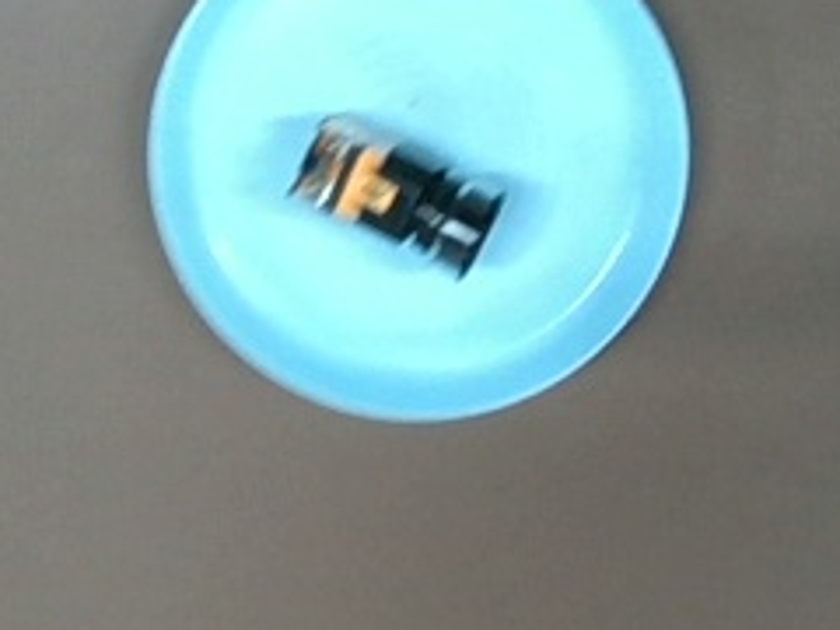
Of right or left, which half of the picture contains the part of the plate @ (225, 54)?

left

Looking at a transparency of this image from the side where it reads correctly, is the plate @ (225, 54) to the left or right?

left

